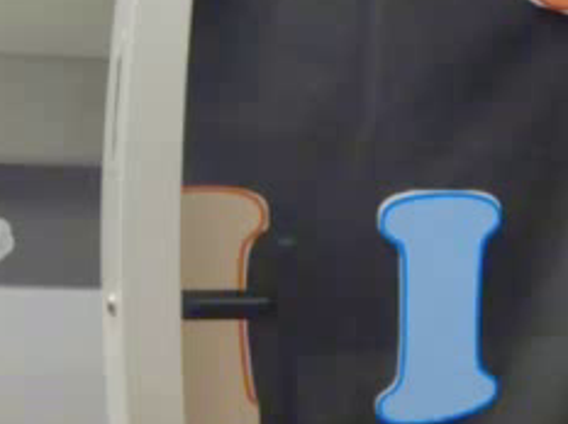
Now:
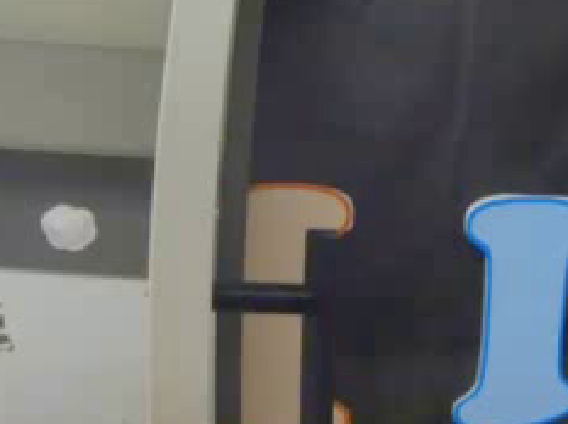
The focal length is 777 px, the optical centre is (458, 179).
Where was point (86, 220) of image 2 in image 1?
[3, 230]
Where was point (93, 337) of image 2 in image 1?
[16, 348]
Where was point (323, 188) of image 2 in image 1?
[236, 190]
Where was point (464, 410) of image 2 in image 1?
[386, 405]
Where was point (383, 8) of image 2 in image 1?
[291, 9]
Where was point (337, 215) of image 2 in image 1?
[253, 217]
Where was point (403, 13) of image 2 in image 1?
[310, 14]
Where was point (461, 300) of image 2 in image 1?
[379, 297]
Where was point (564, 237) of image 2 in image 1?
[475, 231]
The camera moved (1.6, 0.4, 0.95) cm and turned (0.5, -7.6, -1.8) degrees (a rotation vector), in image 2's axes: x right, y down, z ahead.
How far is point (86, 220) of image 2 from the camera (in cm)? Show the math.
Match in image 1: (3, 230)
Lens distortion: too large to triangulate
Estimated depth ≈ 70.7 cm
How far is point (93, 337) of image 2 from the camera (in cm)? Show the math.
Match in image 1: (16, 348)
Lens distortion: too large to triangulate
Estimated depth ≈ 70.8 cm
